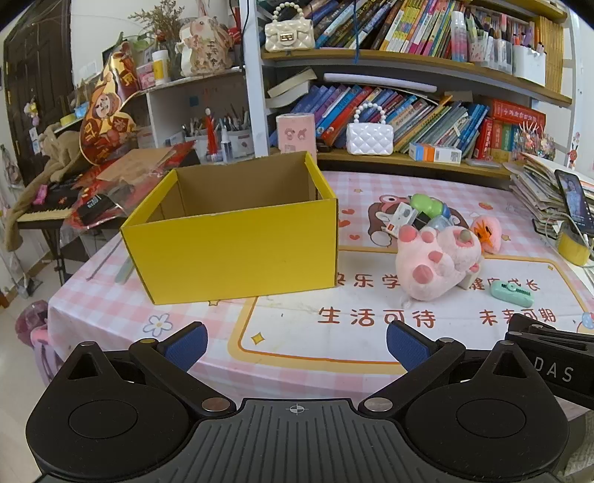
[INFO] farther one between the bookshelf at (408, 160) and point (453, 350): bookshelf at (408, 160)
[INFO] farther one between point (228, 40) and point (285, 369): point (228, 40)
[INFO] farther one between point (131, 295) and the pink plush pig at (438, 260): point (131, 295)
